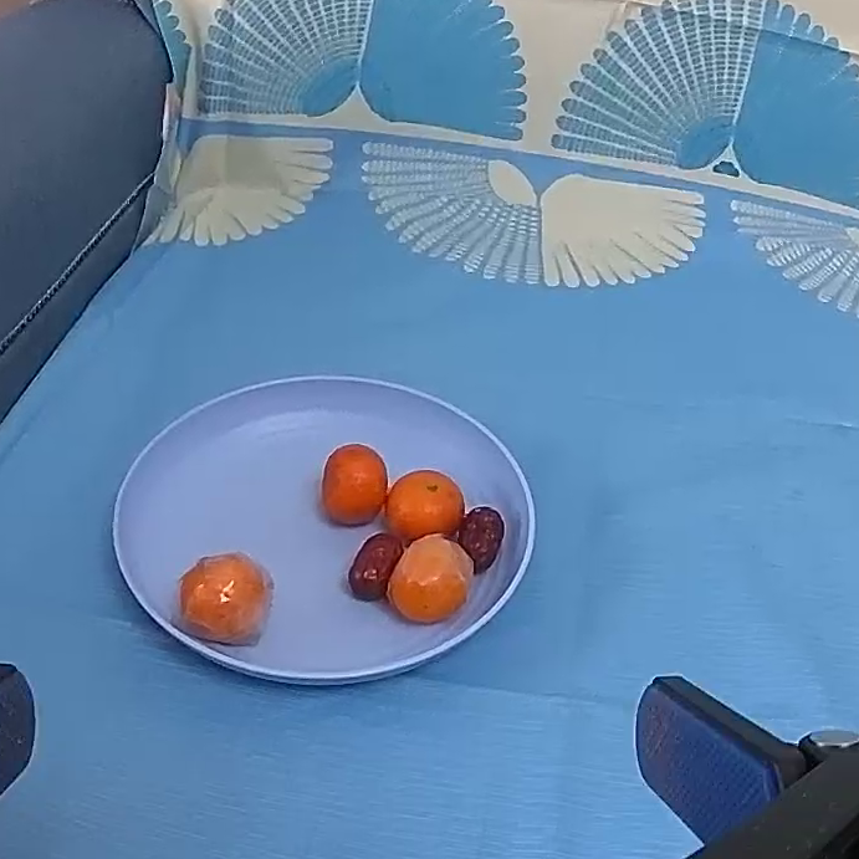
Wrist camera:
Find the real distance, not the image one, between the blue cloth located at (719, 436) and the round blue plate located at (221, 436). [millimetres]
279
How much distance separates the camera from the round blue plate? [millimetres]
493
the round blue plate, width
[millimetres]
199
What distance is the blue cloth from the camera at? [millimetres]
499
